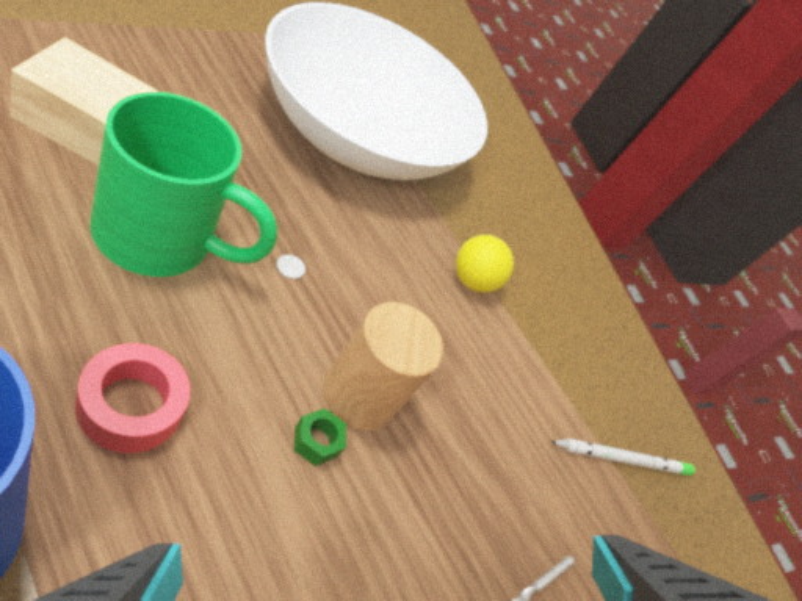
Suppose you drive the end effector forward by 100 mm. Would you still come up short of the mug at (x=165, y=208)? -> Yes
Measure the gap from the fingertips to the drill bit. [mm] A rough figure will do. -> 266 mm
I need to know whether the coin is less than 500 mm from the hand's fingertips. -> Yes
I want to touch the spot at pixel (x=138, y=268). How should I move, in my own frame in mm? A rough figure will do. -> Left by 143 mm, then up by 35 mm, then forward by 250 mm
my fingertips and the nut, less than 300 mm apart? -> Yes
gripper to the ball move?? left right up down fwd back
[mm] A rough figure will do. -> Right by 71 mm, then up by 26 mm, then forward by 338 mm
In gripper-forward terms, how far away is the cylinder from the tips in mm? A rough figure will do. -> 198 mm
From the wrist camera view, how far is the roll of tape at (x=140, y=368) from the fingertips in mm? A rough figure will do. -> 235 mm
